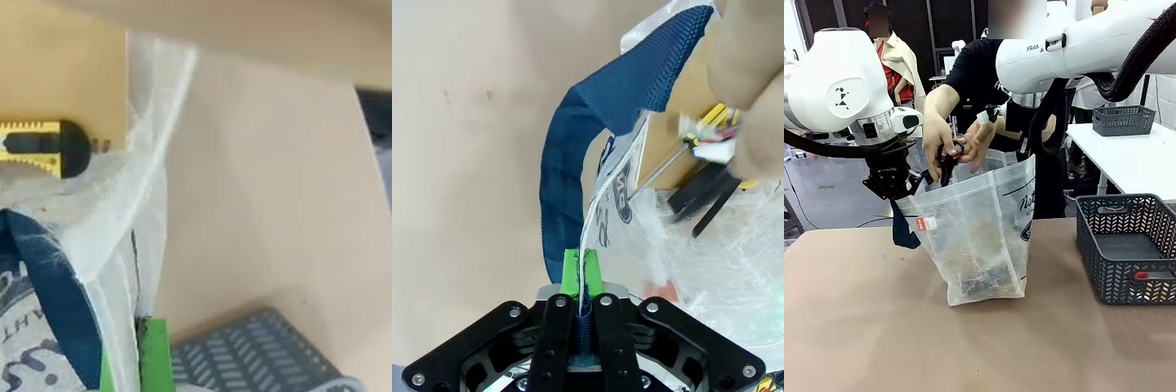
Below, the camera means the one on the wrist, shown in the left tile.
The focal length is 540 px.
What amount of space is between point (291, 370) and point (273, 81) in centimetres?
20.8

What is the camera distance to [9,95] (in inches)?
12.27

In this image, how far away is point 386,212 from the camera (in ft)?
1.495

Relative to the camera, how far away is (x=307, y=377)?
1.086ft

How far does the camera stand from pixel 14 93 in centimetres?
31.1

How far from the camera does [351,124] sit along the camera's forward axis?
427 mm

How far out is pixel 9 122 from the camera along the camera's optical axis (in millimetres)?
323

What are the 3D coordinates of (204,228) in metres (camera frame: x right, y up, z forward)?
(0.007, -0.025, 0.418)

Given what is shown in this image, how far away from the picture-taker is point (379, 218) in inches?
17.94

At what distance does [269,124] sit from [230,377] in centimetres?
18.8

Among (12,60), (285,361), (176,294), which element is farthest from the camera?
(176,294)

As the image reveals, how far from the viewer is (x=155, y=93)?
0.368 m

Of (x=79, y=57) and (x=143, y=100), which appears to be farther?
(x=143, y=100)

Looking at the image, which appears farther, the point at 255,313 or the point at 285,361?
the point at 255,313

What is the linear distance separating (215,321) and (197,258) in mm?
60

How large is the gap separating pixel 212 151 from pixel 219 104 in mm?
35

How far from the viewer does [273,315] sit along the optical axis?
434mm

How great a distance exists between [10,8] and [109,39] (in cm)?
5.8

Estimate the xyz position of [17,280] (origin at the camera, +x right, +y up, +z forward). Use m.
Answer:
(-0.079, -0.038, 0.230)

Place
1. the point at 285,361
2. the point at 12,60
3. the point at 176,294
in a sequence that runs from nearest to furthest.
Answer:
the point at 12,60 → the point at 285,361 → the point at 176,294

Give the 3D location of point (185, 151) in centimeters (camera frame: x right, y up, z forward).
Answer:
(-0.7, 3.3, 39.9)

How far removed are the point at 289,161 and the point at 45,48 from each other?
211mm

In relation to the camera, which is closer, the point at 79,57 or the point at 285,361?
the point at 79,57
